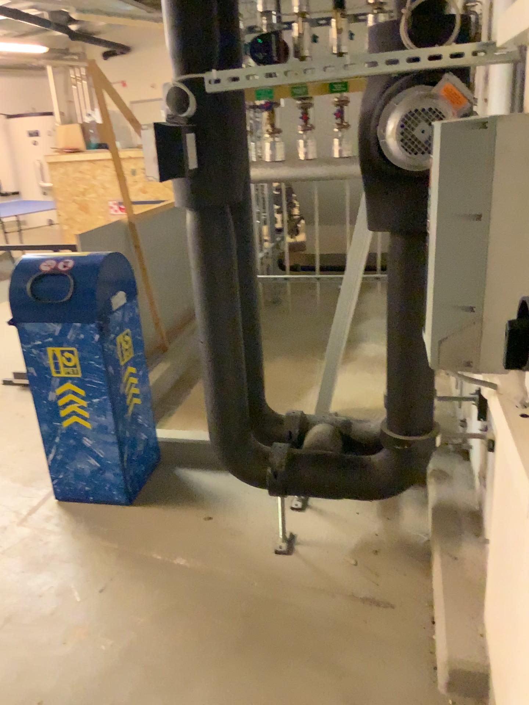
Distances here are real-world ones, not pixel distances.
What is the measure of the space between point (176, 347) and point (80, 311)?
5.88 ft

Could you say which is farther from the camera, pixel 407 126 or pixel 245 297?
pixel 245 297

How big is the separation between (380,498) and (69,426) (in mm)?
1319

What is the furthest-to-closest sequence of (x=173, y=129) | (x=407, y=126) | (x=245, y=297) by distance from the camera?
(x=245, y=297) → (x=173, y=129) → (x=407, y=126)

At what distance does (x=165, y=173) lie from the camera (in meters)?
1.61

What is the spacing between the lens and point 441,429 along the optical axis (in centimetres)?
266

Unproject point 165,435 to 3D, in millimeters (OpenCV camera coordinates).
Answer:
(-489, 451, 2920)

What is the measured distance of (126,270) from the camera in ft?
7.93

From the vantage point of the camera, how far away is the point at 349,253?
2.73 meters

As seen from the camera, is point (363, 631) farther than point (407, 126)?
Yes

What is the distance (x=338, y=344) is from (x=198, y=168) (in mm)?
1596

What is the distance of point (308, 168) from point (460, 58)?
2111mm

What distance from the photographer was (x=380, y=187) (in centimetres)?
166

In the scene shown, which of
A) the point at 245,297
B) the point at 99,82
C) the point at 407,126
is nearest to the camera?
the point at 407,126

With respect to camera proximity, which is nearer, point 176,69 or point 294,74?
point 294,74

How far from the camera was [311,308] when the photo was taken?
15.7 ft

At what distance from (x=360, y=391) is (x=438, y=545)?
1.56 metres

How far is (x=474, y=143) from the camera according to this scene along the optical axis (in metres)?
0.90

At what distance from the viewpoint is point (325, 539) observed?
2273 millimetres

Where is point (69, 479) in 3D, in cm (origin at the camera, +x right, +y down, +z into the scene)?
(-86, 60, 260)

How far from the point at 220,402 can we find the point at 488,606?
99 cm

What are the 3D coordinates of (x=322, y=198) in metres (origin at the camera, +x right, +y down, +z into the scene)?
(0.38, -0.95, 3.80)

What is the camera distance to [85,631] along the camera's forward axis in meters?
1.92
